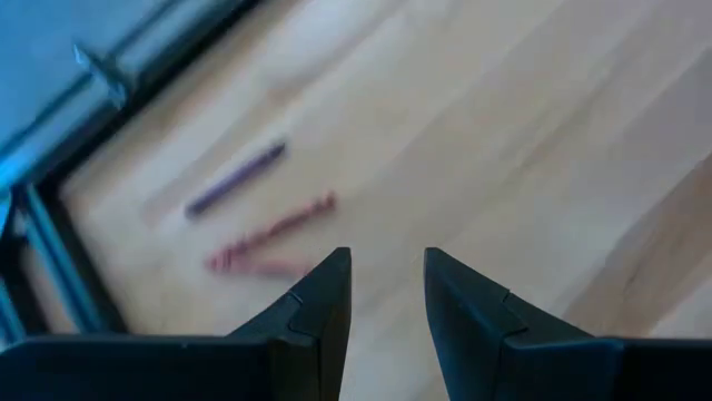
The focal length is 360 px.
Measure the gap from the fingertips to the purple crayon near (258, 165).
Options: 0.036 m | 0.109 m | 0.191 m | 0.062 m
0.191 m
